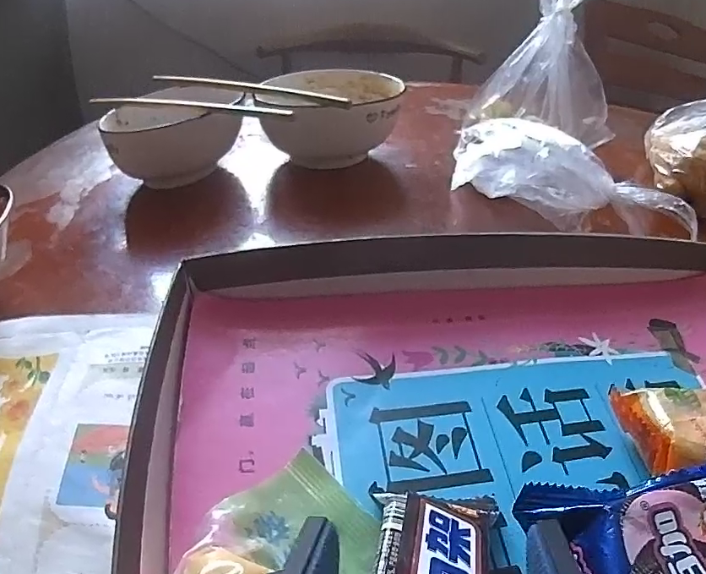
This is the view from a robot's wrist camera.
**Depth estimate for point x=395, y=461, please.**
6.8 in

**Taking depth into account, what's the distance between point x=545, y=113 and point x=567, y=185?**
5.5 in

**Tell me how far into the scene point x=545, y=113 sits, measured from the camera.**
16.2 in

**What's the z-distance of point x=678, y=28 from the camera?**
36.8 in

